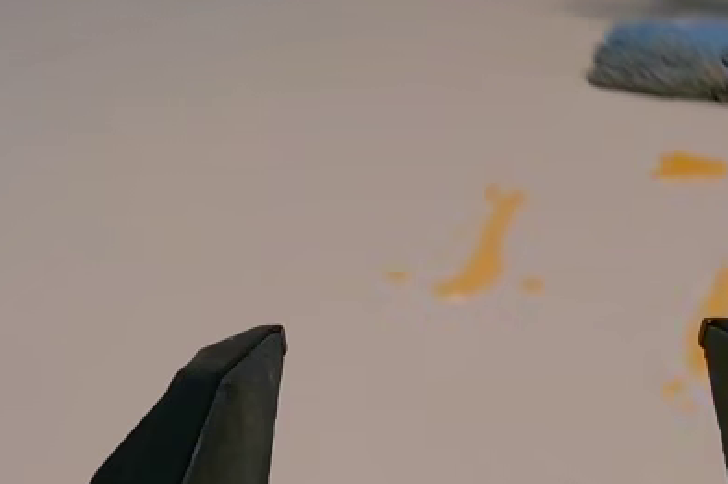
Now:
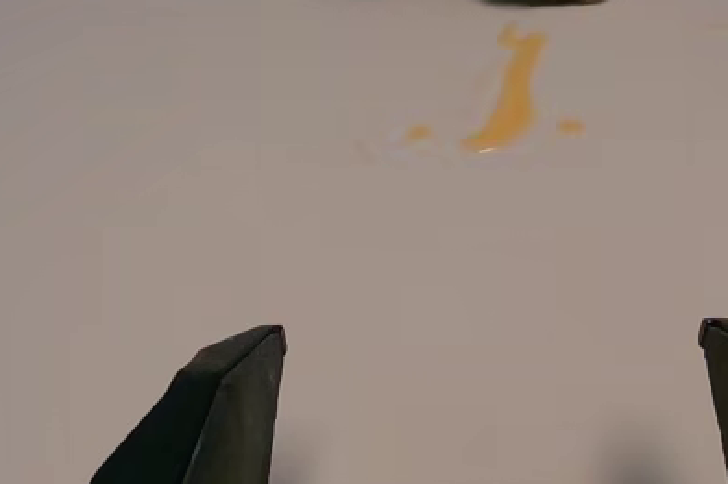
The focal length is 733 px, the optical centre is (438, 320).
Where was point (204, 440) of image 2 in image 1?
on the gripper
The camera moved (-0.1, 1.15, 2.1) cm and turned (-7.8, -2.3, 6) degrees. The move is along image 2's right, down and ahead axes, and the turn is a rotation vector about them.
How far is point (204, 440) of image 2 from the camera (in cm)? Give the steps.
In image 1: it moves with the camera, so can't triangulate
Estimated depth ≈ 8.8 cm
